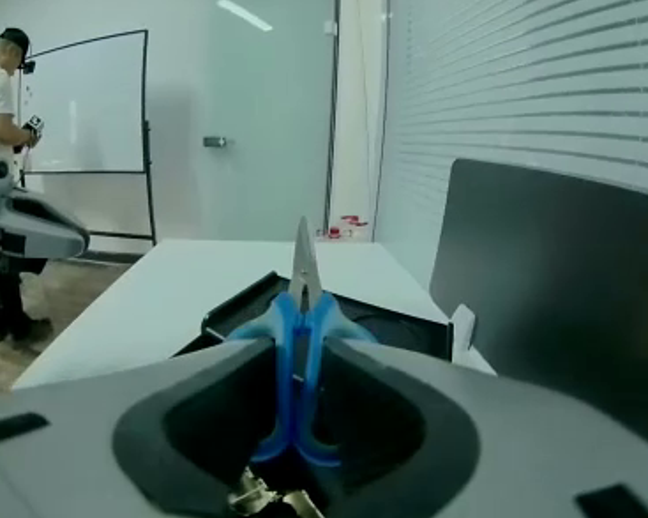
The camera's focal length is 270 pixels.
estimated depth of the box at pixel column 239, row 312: 30 centimeters.
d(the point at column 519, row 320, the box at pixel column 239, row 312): 32 centimeters.
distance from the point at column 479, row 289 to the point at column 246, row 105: 170 centimeters.
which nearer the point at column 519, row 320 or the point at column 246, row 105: The point at column 519, row 320.
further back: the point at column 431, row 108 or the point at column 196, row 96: The point at column 196, row 96.
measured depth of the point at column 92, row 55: 100 centimeters.
